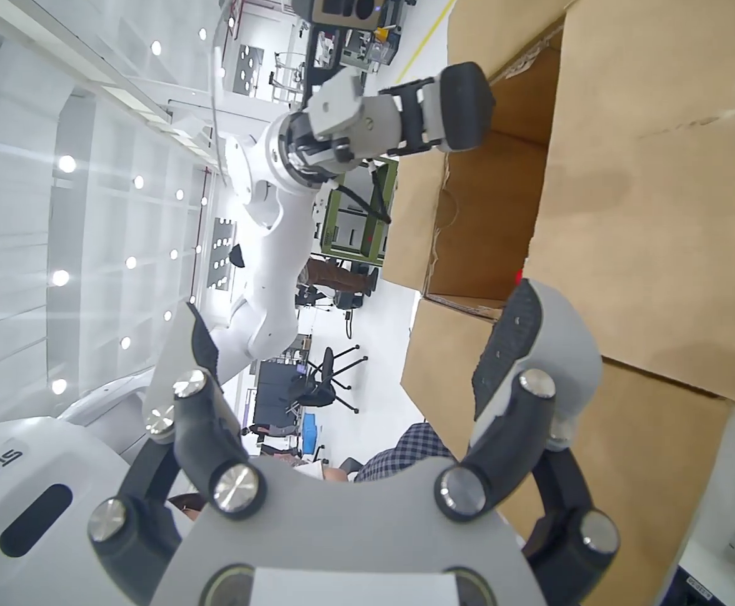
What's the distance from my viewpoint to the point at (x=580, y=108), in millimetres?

~167 mm

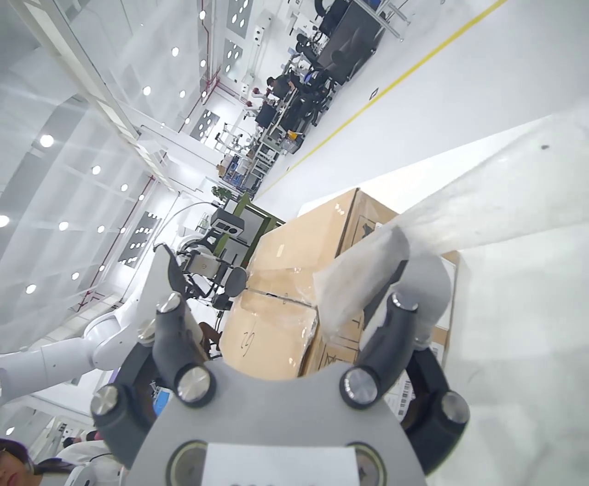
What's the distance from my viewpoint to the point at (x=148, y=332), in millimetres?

~77 mm

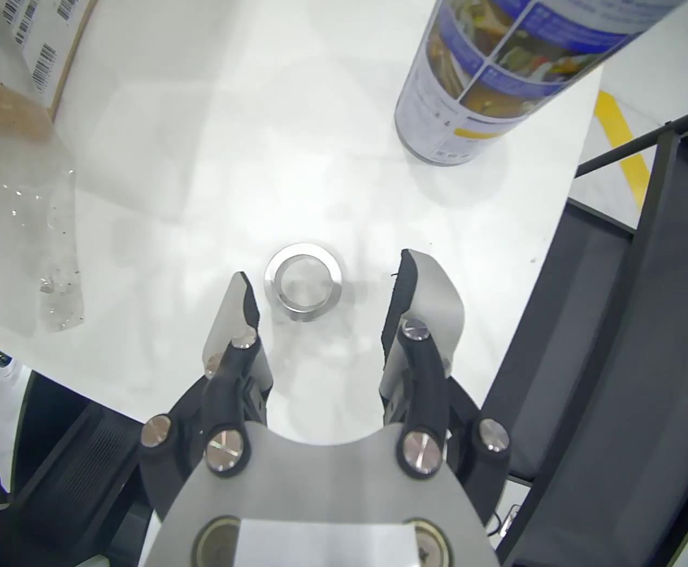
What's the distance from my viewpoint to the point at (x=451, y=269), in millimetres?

~177 mm

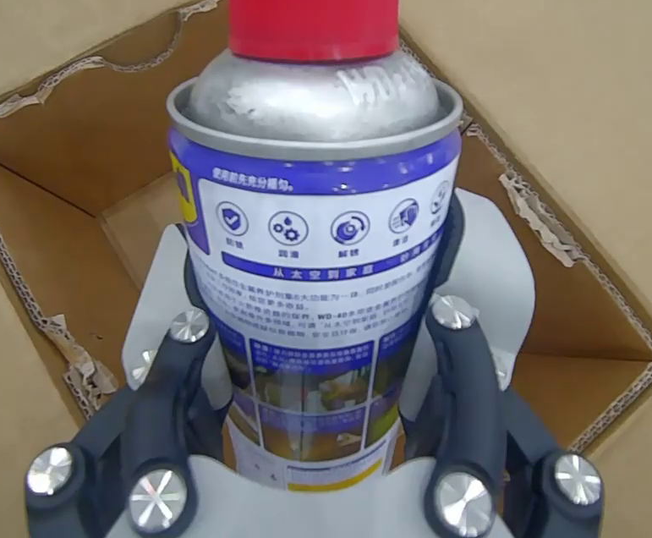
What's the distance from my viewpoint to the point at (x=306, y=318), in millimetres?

~85 mm

